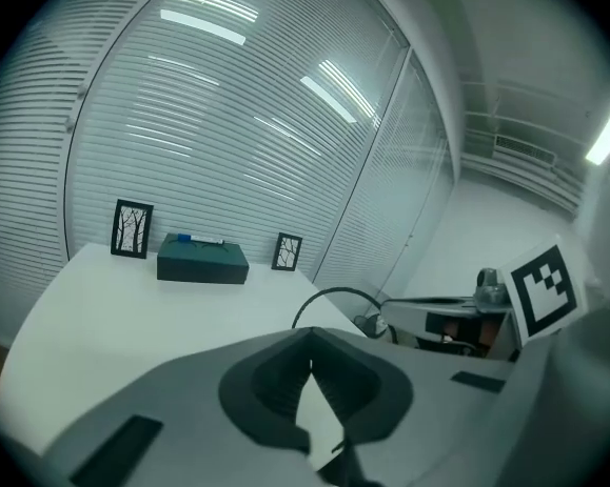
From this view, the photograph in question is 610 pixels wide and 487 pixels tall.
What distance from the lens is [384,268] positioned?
139.1 cm

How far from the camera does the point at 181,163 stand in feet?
1.252

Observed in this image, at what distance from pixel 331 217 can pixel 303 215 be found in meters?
0.166

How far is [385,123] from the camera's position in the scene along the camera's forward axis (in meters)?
0.689

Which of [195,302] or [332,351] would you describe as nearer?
[332,351]

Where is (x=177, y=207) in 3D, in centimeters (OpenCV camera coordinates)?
(-39.6, -11.6, 42.0)

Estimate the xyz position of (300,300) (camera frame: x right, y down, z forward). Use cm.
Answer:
(-1.5, 18.7, 50.1)

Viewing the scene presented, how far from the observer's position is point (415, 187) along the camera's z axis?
46.01 inches

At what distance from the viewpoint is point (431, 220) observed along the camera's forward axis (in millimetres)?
1750

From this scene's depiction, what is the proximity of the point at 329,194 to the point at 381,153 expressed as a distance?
0.442 meters

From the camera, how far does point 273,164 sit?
0.537 meters

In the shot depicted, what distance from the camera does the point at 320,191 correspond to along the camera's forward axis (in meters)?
0.692

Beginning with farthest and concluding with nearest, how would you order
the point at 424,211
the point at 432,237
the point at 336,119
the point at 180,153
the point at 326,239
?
the point at 432,237 > the point at 424,211 > the point at 326,239 > the point at 336,119 > the point at 180,153

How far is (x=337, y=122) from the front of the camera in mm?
589

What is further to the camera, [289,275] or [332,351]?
[289,275]

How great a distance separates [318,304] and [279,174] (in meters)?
0.490

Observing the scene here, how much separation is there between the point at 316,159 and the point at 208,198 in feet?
1.437

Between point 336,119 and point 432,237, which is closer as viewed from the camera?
point 336,119

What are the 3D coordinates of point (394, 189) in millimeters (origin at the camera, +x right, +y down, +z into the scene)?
(621, -385, 994)

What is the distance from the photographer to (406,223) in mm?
1301

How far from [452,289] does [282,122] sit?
9.544ft

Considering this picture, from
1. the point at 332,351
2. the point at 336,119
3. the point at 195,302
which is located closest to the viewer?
the point at 332,351

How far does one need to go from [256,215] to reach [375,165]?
704mm
